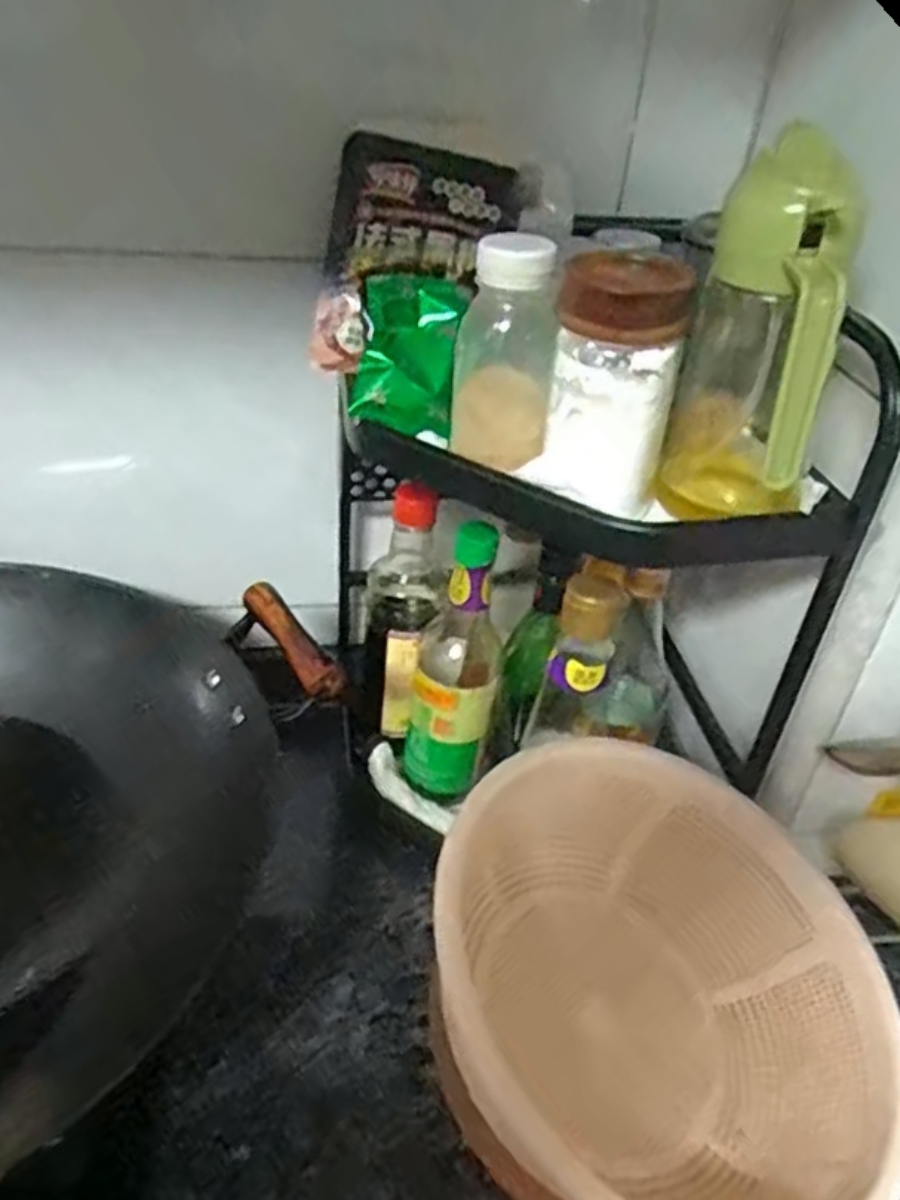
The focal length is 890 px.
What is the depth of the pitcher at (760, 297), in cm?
44.8
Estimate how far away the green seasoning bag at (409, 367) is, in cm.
53.7
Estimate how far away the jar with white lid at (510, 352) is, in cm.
47.8
